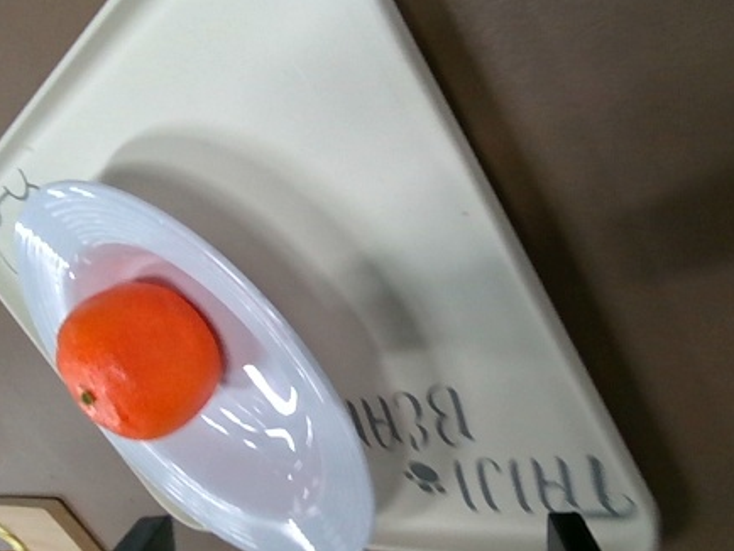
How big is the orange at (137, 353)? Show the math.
Real size ≈ 6.8 cm
Opposite edges: (98, 294), (184, 423)
Apparent size = √((184 - 98)² + (423 - 294)²) = 155 px
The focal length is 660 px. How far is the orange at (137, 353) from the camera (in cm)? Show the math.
Depth = focal length · real size / apparent size = 660 · 6.8 / 155 = 29.0 cm
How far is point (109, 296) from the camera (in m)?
0.28
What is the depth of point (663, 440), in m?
0.21
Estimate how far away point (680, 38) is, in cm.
15.0
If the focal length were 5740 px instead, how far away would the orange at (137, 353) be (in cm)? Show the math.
Depth = focal length · real size / apparent size = 5740 · 6.8 / 155 = 251.8 cm
